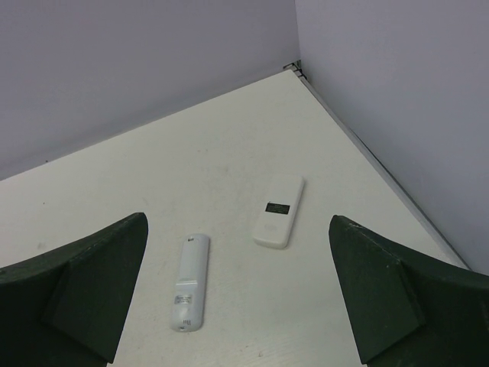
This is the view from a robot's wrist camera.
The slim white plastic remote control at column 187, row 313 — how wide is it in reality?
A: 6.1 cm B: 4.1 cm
B

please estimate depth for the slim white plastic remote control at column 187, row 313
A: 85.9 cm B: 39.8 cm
B

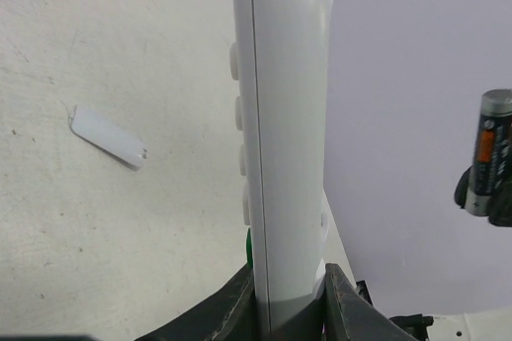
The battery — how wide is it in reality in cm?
1.0 cm

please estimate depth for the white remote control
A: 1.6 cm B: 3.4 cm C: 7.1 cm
C

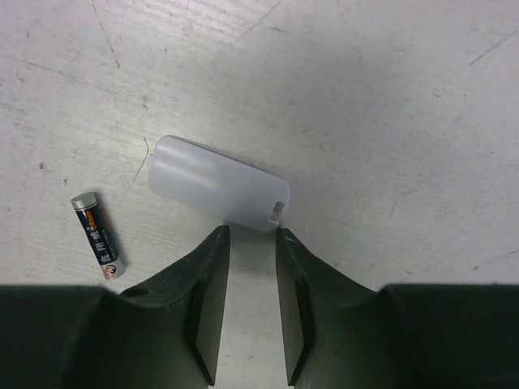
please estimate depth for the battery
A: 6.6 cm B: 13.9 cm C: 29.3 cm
B

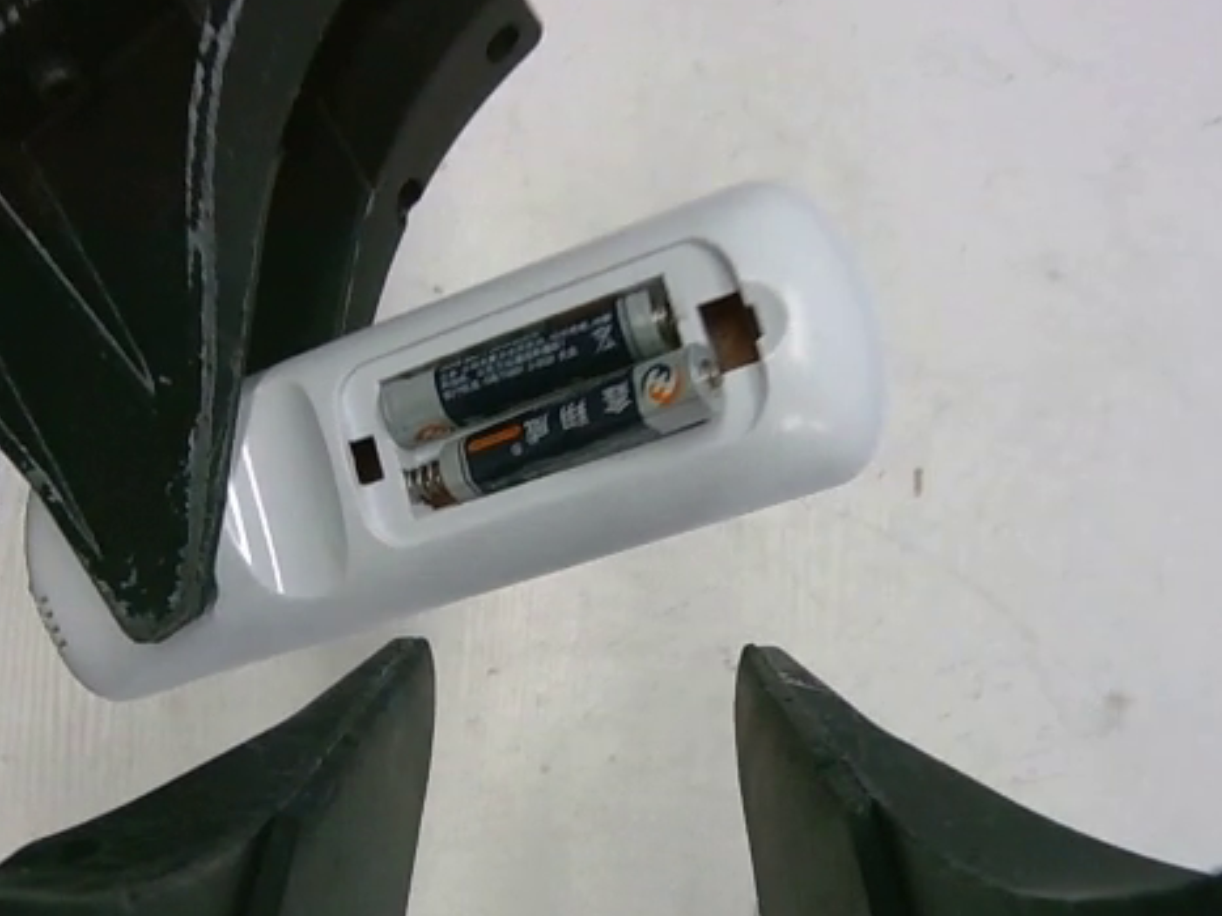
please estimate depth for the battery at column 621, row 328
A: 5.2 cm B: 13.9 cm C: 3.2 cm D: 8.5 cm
B

